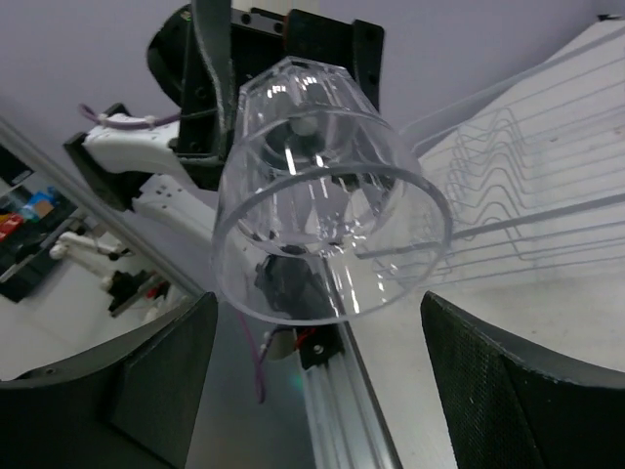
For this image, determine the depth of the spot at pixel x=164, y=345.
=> 9.8 cm.
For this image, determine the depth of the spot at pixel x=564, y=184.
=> 50.0 cm.
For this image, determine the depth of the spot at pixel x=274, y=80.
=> 15.4 cm.
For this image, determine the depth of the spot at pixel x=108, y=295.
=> 160.6 cm.
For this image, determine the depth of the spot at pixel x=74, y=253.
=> 138.8 cm.
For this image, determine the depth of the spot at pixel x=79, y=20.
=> 62.5 cm.
